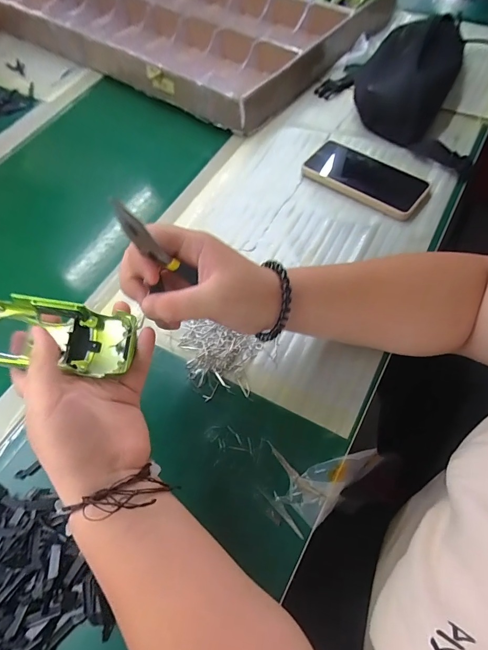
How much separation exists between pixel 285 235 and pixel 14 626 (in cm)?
47.2

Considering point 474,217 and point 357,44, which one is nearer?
point 357,44

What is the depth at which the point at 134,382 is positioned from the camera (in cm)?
29.1

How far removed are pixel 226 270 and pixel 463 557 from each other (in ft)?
0.872

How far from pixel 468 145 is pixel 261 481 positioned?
53.7 centimetres

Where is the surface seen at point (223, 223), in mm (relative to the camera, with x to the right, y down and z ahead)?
(-27, -127, 501)

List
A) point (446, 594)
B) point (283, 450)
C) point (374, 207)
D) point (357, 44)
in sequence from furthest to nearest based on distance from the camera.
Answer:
point (357, 44) > point (374, 207) > point (283, 450) > point (446, 594)

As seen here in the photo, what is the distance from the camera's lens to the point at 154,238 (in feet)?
0.898

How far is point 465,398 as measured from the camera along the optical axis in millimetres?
387

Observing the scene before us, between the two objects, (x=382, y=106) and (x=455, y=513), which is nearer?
(x=455, y=513)

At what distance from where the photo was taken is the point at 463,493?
0.276 meters

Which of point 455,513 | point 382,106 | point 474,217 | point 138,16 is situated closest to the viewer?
point 455,513

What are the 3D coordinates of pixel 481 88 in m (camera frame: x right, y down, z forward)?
(0.382, -0.372, 0.634)

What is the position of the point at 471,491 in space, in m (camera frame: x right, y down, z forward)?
(0.183, 0.134, 0.273)

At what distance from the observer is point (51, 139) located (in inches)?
31.31

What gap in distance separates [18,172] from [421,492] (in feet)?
3.239

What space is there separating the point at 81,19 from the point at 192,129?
316 mm

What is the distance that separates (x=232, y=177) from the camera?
53.6cm

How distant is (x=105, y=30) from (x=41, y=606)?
2.858 feet

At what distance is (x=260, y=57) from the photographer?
0.670 metres

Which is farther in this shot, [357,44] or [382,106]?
[357,44]

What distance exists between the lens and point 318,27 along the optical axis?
0.705m

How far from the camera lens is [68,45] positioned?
2.406 ft
